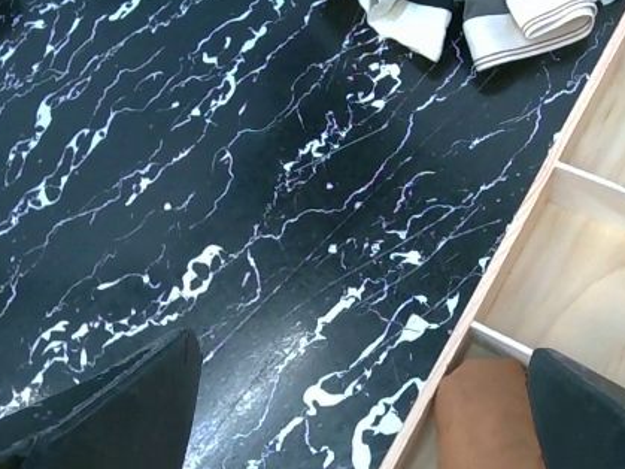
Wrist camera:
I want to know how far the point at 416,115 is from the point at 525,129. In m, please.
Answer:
0.08 metres
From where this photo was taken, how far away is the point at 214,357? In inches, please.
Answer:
16 inches
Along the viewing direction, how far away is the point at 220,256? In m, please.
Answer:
0.43 metres
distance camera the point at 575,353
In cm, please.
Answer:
33 centimetres
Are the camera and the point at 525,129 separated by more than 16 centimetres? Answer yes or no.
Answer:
Yes
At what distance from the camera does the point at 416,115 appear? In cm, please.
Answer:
43 centimetres
